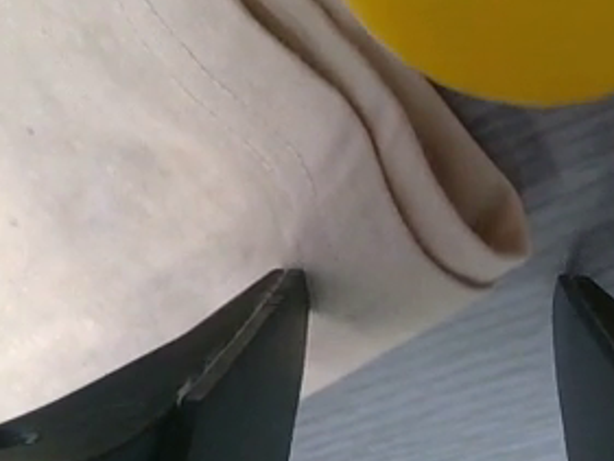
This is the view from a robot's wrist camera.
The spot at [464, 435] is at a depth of 17cm.
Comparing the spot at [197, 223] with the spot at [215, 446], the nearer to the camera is the spot at [215, 446].
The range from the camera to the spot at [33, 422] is 9cm.
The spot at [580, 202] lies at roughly 14cm from the camera.
